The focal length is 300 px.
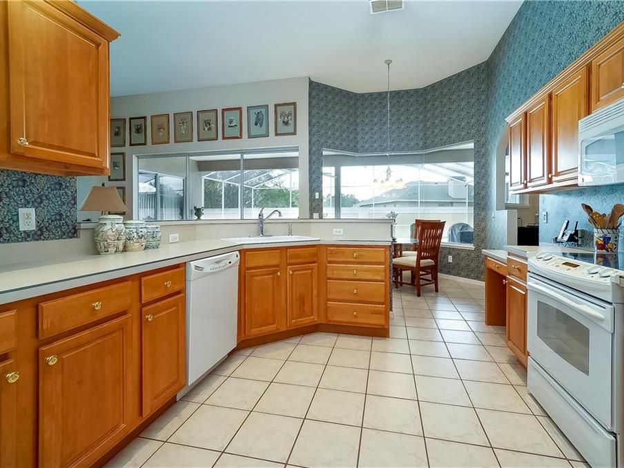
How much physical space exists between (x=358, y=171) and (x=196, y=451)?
212 inches

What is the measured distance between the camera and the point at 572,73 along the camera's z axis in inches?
76.7

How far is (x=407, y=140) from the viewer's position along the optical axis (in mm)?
5462

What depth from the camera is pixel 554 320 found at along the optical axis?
1580mm

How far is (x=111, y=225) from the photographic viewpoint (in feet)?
6.23

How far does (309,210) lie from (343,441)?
3.35 metres

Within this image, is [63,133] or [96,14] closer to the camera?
[63,133]

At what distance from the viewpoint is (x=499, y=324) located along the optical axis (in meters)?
3.07

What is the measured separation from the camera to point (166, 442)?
5.10 ft

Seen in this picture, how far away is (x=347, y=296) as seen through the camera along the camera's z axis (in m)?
2.87

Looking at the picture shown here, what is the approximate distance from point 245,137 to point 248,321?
3.04 meters

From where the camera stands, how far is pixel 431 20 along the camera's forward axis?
334cm

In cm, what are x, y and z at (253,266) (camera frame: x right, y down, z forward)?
(-49, 27, 259)

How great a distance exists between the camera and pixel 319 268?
292 centimetres

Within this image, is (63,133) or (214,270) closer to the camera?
(63,133)

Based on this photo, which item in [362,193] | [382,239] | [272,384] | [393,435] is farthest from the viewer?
[362,193]

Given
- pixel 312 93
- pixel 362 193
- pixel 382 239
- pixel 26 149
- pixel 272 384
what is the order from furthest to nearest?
pixel 362 193 > pixel 312 93 > pixel 382 239 > pixel 272 384 > pixel 26 149

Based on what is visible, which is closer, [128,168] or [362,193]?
[128,168]

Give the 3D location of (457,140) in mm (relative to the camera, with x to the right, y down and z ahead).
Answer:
(2450, -1578, 4969)

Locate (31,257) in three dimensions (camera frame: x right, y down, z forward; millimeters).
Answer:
(-1388, 118, 1567)

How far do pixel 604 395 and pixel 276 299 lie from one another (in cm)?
215

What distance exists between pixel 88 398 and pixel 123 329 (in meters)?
0.28

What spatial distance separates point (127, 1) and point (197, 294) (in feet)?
10.2
